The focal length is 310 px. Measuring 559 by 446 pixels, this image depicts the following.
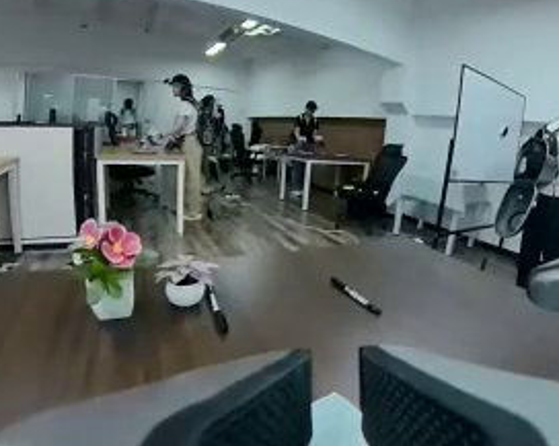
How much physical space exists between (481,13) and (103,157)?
3892 mm

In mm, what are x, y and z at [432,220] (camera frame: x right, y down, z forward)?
(1621, -2, 3054)

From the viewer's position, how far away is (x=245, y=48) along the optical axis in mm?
5018

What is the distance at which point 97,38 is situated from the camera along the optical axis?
4.098m

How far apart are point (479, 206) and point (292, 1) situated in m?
2.730

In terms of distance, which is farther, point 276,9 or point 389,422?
point 276,9

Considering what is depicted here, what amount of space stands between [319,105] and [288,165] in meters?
1.119

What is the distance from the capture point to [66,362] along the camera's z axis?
1.143 feet

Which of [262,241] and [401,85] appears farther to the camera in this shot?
[401,85]

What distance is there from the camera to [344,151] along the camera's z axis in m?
4.325

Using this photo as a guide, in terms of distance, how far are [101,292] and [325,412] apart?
12.14 inches

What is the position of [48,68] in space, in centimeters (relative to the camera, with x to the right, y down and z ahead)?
(-359.4, -222.6, 393.1)

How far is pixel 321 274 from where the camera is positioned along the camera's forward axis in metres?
0.652

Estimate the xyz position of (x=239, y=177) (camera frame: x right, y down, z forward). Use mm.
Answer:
(-754, -833, 5764)

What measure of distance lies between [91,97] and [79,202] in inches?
120.83

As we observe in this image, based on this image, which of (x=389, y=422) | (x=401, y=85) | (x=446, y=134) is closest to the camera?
(x=389, y=422)

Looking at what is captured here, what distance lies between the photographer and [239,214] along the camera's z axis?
11.972 feet

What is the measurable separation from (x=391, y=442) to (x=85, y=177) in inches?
108.83

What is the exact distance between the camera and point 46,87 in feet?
13.098

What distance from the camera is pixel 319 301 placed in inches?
21.68

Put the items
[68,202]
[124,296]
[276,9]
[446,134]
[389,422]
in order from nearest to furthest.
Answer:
[389,422] → [124,296] → [68,202] → [276,9] → [446,134]

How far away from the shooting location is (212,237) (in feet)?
9.393

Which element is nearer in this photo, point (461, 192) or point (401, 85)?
point (461, 192)
